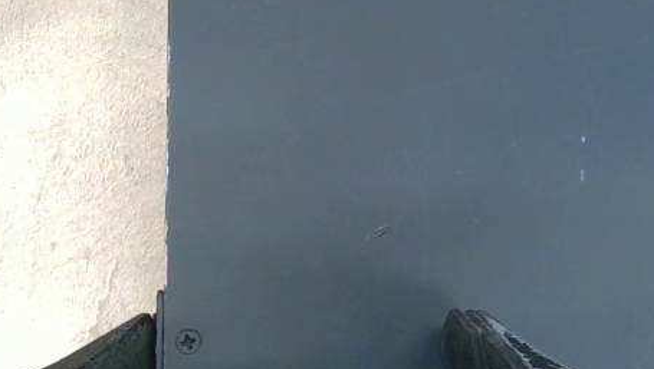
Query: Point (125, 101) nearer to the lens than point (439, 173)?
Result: nope
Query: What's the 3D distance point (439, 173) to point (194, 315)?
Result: 71 mm
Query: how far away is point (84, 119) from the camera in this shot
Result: 186 mm
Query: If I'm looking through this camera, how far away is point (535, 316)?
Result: 157 mm
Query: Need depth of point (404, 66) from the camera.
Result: 167 mm
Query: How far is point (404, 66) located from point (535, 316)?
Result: 74 mm
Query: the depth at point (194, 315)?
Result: 143 mm
